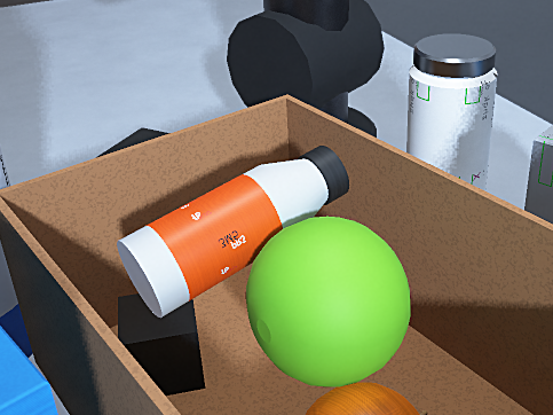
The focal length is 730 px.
1. How far into the scene is the block at (163, 344), counting from the camera? Round it.
about 41 cm
2. Need the farther of the jar at (452, 104) and the bottle at (227, 227) from the camera.
the jar
3. How far away does point (407, 295) sit from the point where this was shot? Round it.
about 33 cm
4. Checking: how far is point (128, 335) from my camera right now? Round it.
about 41 cm
5. Estimate the camera's range to point (124, 130). Round it.
about 74 cm
6. Between point (247, 259) and point (197, 145), which is at greater depth?
point (197, 145)
7. Estimate how far from the lens point (297, 208) is. Round it.
about 37 cm
8. distance from the block at (163, 344) to the bottle at (227, 227)? Round it.
about 9 cm
